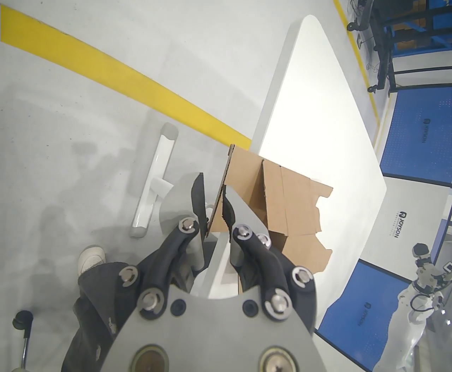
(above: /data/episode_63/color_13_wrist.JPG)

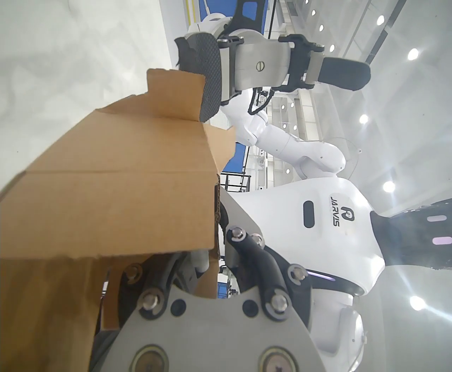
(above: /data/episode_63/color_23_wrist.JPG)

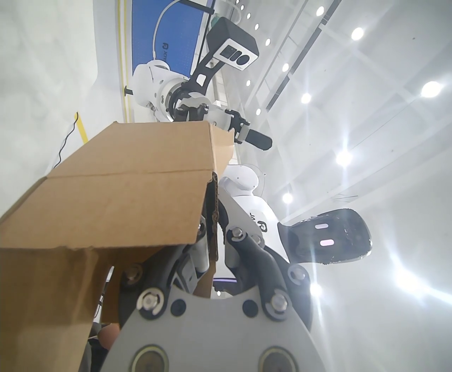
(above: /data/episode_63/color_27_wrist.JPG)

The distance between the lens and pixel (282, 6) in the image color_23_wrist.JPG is 204 in.
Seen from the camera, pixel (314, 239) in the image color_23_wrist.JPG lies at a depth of 14 in.
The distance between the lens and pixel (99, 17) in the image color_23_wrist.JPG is 10 in.
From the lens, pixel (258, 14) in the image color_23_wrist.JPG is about 7 in away.
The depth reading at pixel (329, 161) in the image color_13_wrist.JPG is 11 in.
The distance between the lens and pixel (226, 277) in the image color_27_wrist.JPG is 17 in.
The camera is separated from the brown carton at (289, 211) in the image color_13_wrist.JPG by 7 in.
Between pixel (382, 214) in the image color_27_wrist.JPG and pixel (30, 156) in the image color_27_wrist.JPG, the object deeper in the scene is pixel (382, 214) in the image color_27_wrist.JPG.
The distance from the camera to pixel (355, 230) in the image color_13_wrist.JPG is 22 in.
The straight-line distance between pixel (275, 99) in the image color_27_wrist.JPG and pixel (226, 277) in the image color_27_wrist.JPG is 234 in.
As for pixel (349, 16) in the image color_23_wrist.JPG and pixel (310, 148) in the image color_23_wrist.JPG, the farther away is pixel (349, 16) in the image color_23_wrist.JPG.
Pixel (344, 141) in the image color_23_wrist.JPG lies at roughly 172 in from the camera.
